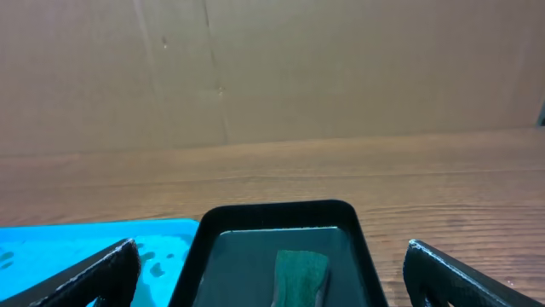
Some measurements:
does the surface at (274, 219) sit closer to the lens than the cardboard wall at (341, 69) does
yes
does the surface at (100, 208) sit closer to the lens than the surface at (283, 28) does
yes
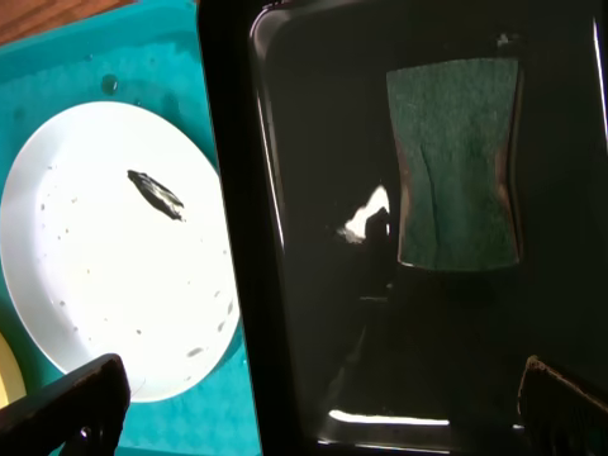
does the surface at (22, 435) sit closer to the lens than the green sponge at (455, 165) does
yes
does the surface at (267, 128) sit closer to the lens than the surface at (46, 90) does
yes
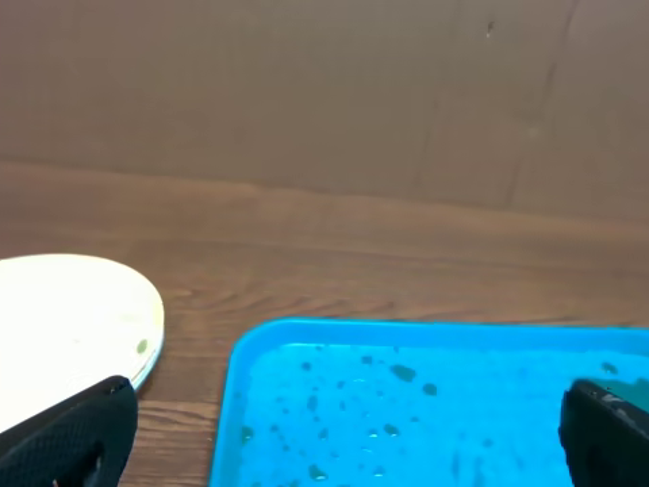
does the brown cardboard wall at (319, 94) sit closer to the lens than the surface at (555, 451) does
no
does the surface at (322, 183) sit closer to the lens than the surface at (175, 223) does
no
